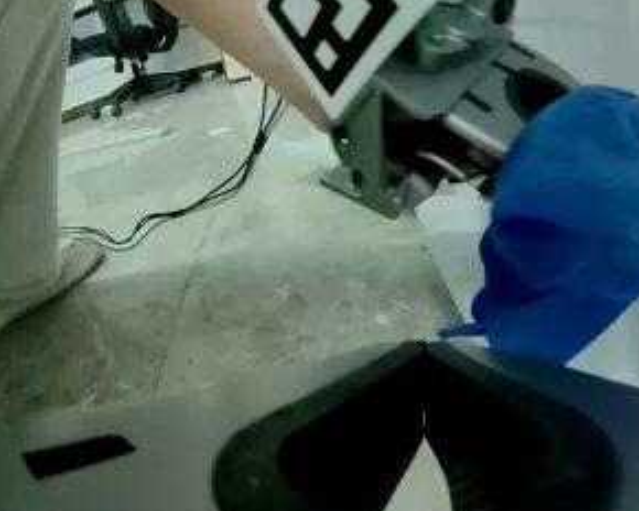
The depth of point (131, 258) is 46.7cm.
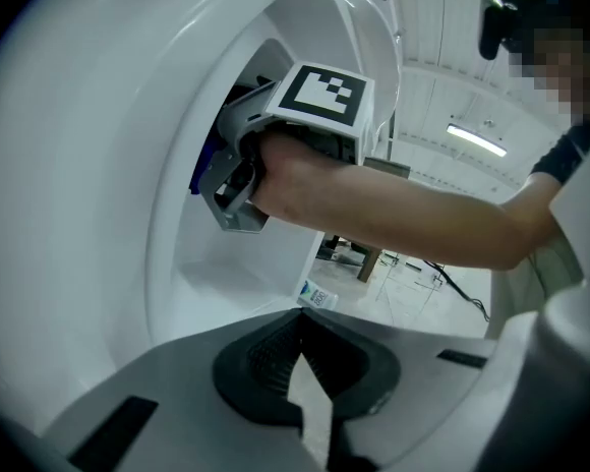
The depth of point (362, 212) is 10.9cm.
